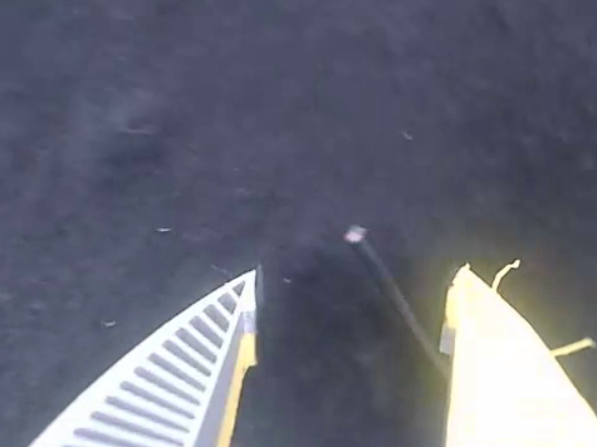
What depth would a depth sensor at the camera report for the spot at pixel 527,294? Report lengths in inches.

~6.1 inches

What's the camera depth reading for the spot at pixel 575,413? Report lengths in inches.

~3.3 inches

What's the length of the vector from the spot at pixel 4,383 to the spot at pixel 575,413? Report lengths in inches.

~4.9 inches

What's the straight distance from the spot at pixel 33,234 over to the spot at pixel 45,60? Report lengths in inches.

~1.6 inches

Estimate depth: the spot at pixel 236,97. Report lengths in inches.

~5.7 inches

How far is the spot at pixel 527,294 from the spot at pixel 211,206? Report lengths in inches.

~3.5 inches

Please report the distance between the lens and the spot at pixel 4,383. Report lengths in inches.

~5.5 inches

